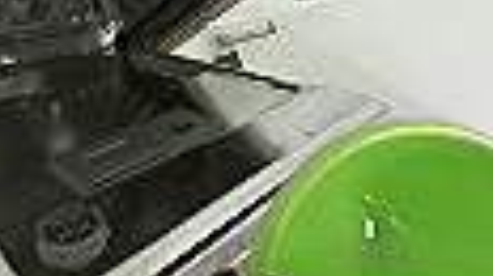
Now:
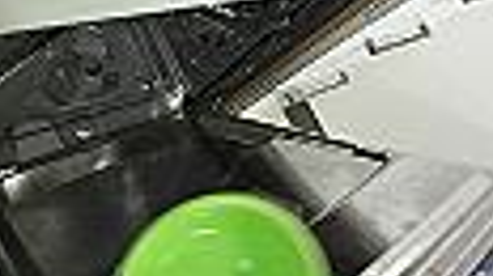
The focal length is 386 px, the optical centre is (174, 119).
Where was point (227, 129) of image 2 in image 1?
[156, 65]
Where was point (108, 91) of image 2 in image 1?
[36, 19]
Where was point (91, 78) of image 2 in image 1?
[17, 2]
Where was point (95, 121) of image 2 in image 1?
[21, 48]
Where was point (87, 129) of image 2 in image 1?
[11, 56]
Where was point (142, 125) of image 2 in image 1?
[71, 57]
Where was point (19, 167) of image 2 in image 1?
out of view
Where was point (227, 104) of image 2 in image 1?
[159, 40]
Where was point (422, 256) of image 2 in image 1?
hidden
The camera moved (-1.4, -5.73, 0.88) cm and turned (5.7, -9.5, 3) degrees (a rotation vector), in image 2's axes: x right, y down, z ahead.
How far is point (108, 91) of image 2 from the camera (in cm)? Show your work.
Match in image 1: (36, 19)
Lens distortion: small
Without the rotation = (36, 19) rotated by (-5.7, 9.5, -3) degrees = (103, 68)
Parallax in y = 68 − 91 = -23 px
Pixels from centre = 68 − 119 = -51 px
Depth = (focal length × move down − pixels from centre × move ahead) ÷ parallax = (386 × (-5.73) − (-51) × 0.88) ÷ (-23) = (-2211.78 − (-44.88)) ÷ (-23) = -2166.9 ÷ (-23) = 94.2 cm
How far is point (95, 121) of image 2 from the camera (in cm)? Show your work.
Match in image 1: (21, 48)
Lens distortion: small
Without the rotation = (21, 48) rotated by (-5.7, 9.5, -3) degrees = (90, 96)
Parallax in y = 96 − 121 = -25 px
Pixels from centre = 96 − 119 = -23 px
Depth = (focal length × move down − pixels from centre × move ahead) ÷ parallax = (386 × (-5.73) − (-23) × 0.88) ÷ (-25) = (-2211.78 − (-20.24)) ÷ (-25) = -2191.54 ÷ (-25) = 87.7 cm
